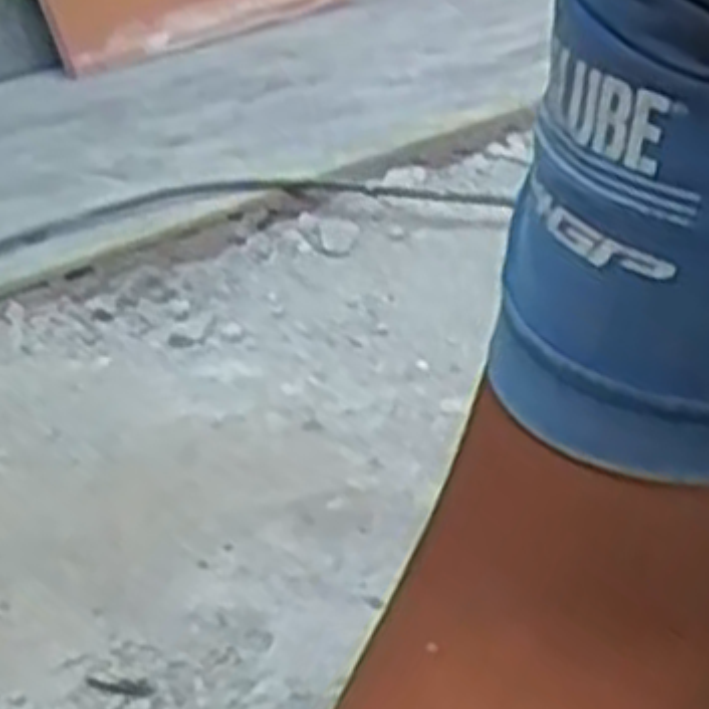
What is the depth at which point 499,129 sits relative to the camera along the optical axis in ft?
3.99

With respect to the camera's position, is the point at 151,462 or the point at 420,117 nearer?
the point at 151,462

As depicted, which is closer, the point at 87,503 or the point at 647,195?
the point at 647,195

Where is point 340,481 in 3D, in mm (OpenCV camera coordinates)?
(-7, 67, 816)

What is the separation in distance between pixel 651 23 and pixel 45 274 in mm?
786

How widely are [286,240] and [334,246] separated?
0.04 m

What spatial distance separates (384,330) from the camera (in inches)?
39.20

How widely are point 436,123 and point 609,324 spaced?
93.3 centimetres

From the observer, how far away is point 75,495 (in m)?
0.82

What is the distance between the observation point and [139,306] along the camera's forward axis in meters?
1.05

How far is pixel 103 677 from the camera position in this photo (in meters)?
0.67

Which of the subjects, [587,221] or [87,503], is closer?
[587,221]

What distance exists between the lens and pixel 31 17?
205.7 cm

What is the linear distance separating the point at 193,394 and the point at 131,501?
11.6 cm

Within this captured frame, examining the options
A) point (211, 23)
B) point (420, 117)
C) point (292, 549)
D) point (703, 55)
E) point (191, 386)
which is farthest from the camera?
point (211, 23)

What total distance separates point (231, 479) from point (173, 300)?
257 millimetres

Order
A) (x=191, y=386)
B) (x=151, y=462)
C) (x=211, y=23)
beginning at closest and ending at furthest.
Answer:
(x=151, y=462)
(x=191, y=386)
(x=211, y=23)

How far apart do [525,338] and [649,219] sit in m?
0.04

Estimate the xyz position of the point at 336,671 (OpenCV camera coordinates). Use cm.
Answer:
(-0.7, 13.4, 64.4)

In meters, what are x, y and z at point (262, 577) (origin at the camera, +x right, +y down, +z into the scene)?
(-0.044, 0.106, 0.733)

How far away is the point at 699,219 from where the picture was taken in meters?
0.31

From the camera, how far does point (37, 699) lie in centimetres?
66.4

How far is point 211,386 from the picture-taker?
927 mm
